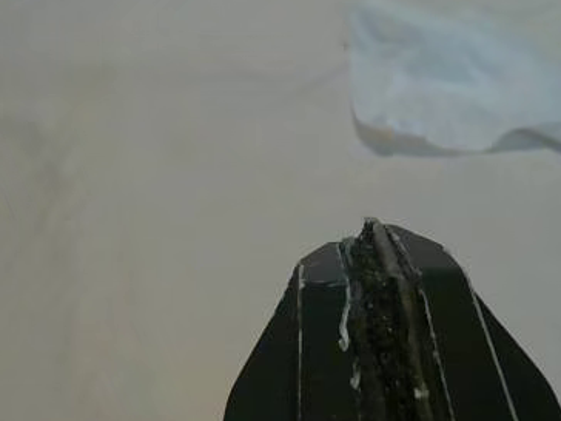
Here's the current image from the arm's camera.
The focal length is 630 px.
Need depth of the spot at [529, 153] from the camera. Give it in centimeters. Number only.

26.3

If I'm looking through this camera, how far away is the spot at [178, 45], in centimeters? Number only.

42.8

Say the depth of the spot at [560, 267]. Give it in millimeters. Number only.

224

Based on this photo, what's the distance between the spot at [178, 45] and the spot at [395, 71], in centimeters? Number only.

17.3

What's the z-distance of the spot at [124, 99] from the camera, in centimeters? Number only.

39.8

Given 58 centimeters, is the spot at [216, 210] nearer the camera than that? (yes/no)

Yes

